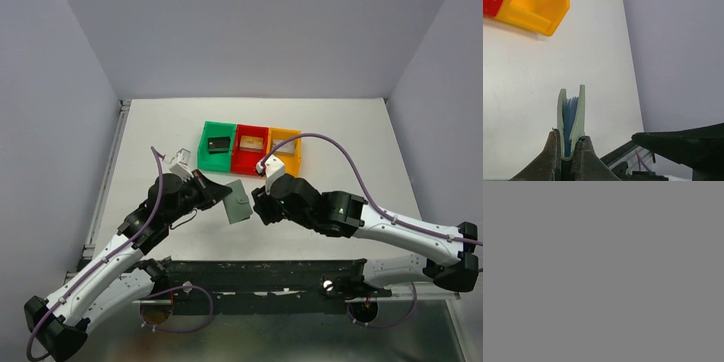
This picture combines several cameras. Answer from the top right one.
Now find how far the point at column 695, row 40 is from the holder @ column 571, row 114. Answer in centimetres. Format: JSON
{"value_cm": 69.8}

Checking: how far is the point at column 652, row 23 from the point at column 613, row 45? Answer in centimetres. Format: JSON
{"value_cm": 18.3}

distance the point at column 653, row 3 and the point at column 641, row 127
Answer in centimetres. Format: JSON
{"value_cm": 41.6}

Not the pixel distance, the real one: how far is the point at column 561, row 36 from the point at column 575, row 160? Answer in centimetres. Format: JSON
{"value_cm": 45.4}

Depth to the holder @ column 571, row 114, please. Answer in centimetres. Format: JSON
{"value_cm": 14.4}

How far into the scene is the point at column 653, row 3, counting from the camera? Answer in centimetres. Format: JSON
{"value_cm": 81.0}

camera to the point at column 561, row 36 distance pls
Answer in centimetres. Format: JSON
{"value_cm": 51.7}

